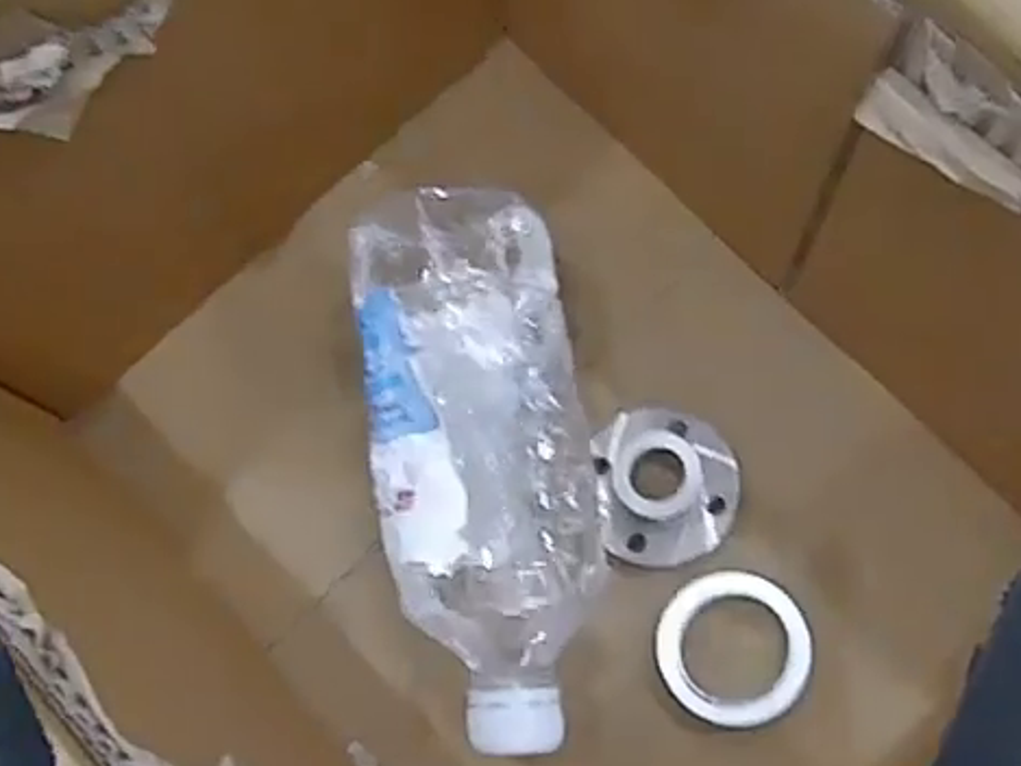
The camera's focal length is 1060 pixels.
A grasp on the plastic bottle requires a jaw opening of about seven centimetres.
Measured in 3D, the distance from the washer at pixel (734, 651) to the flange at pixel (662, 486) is six centimetres.
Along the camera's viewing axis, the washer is thirty-six centimetres out.
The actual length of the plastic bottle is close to nineteen centimetres.
